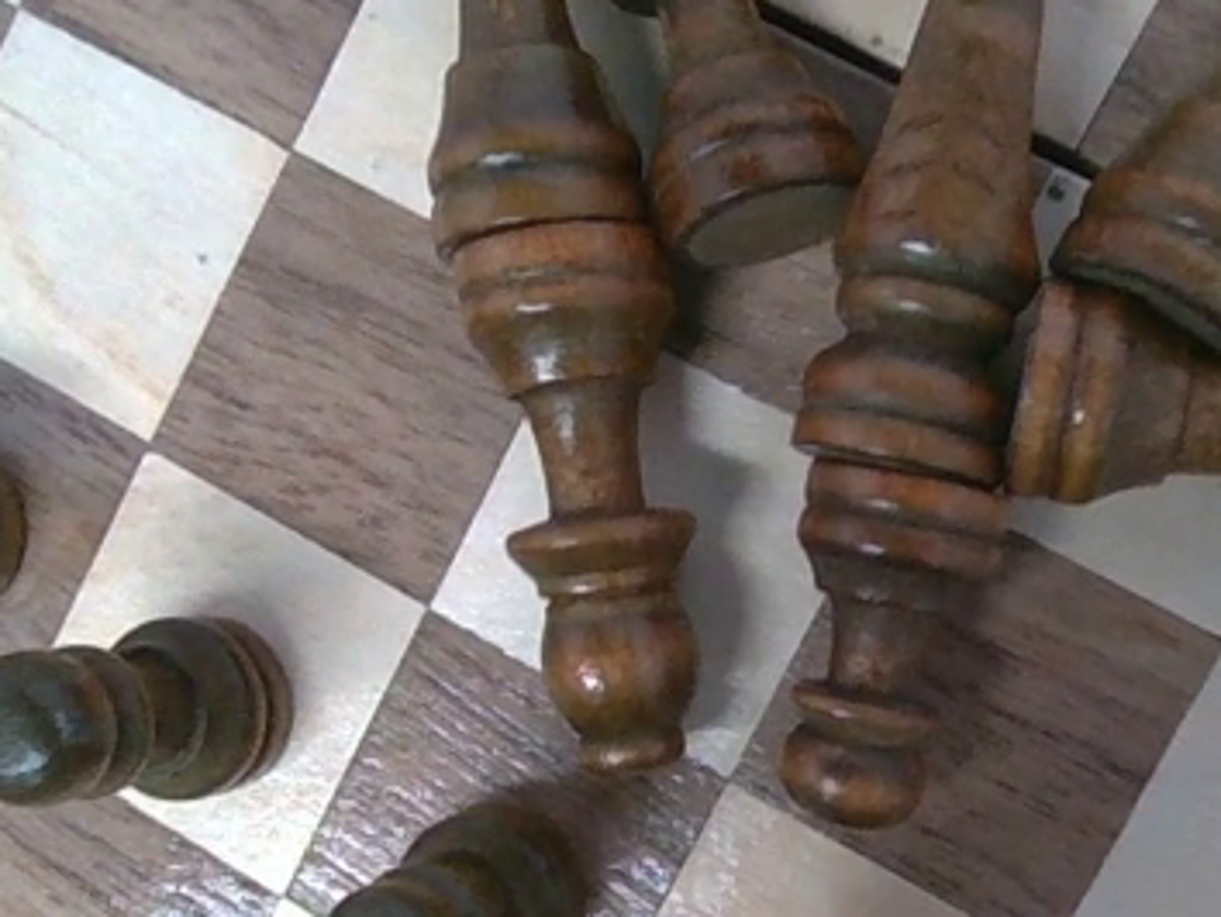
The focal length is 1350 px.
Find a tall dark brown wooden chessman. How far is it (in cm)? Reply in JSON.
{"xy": [550, 249], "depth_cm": 9.9}
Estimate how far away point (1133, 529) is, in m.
0.11
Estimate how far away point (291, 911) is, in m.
0.12
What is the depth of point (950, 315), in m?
0.10
